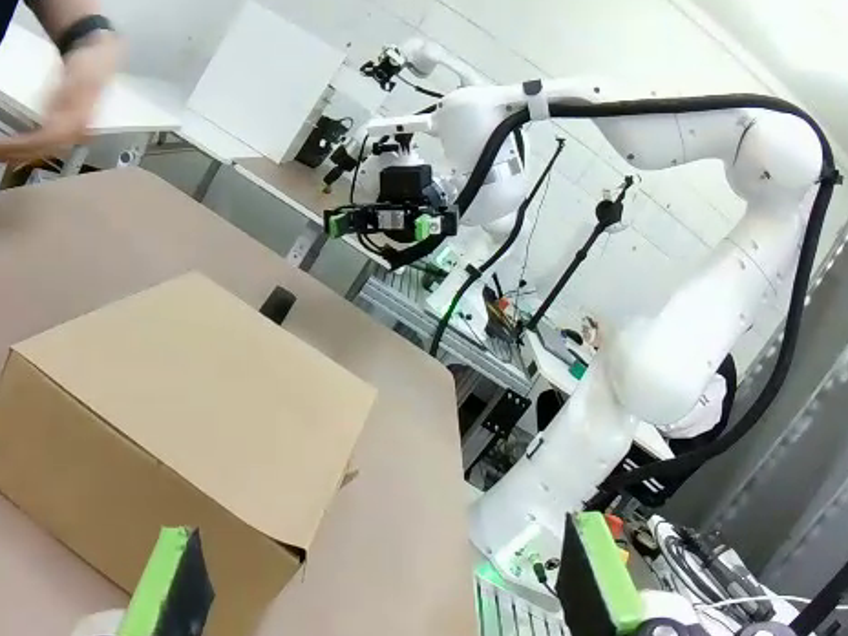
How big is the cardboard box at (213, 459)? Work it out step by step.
Actual span ≈ 17.9 cm
Edge pixels: (40, 335), (315, 532)
Span in the image = √((315 − 40)² + (532 − 335)²) = 338 px
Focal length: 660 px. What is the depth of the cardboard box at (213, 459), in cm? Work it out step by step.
Distance = focal length × actual span / span in the image = 660 × 17.9 / 338 = 35.0 cm
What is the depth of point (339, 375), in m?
0.524
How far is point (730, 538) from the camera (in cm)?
288.7
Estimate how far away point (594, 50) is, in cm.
291.0
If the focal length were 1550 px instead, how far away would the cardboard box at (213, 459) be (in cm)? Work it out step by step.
Distance = focal length × actual span / span in the image = 1550 × 17.9 / 338 = 82.1 cm
